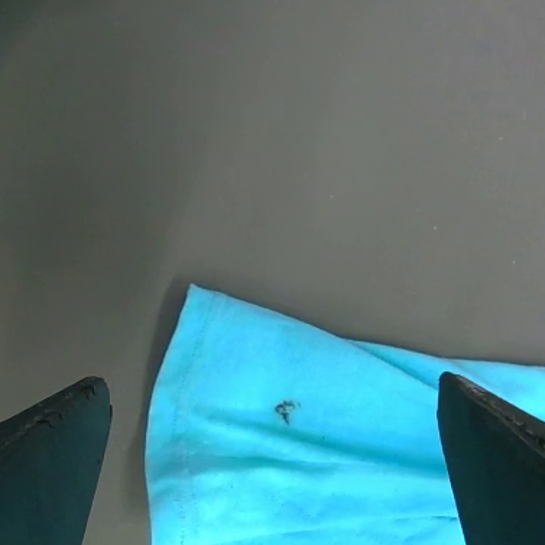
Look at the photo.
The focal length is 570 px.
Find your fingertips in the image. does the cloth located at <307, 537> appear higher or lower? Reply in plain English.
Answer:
The cloth located at <307, 537> is lower in the image.
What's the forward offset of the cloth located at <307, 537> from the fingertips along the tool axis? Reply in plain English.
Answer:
Approx. 1.7 centimeters.
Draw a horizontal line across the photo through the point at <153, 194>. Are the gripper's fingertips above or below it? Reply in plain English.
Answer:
In the photo, the gripper's fingertips are below the point at <153, 194>.
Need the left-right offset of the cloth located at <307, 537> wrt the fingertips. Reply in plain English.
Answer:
1.9 centimeters right or so.
